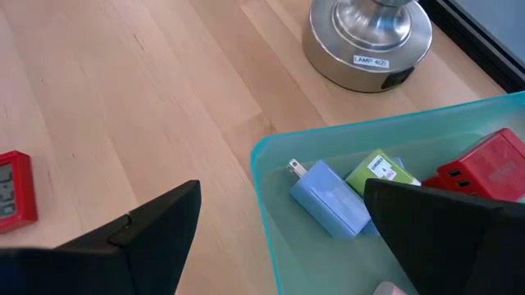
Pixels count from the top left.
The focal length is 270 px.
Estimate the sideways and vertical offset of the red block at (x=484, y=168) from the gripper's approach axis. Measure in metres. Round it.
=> right 0.15 m and down 0.03 m
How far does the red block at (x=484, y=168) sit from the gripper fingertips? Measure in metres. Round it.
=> roughly 0.18 m
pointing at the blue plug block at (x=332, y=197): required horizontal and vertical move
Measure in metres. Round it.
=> right 0.04 m and down 0.05 m
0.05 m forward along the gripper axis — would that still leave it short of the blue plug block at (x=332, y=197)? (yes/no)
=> yes
